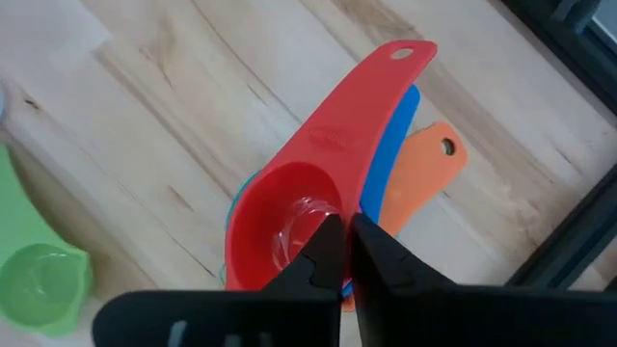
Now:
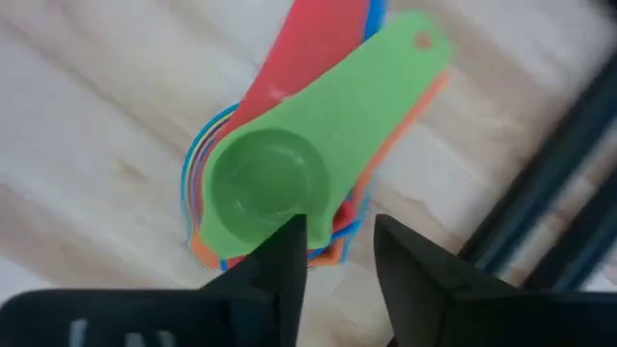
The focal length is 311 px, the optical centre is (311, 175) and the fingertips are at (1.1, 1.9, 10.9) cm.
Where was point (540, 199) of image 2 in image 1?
[552, 282]
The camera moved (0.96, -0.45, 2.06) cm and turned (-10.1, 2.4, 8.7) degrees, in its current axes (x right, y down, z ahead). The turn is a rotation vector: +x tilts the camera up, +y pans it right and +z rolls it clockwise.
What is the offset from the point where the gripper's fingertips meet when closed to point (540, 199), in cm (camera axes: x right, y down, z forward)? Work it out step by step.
Same point in image 1: (552, 282)
Lens distortion: small, but the shift is too small to rely on once the turn is undone
Depth ≈ 19.8 cm
Right of the camera ≈ 14.8 cm
Down from the camera ≈ 1.5 cm
From the fingertips = (right, down, depth) - fingertips = (14.8, 1.5, 19.8) - (1.1, 1.9, 10.9) = (13.7, -0.4, 8.9) cm
Between the fingers? no
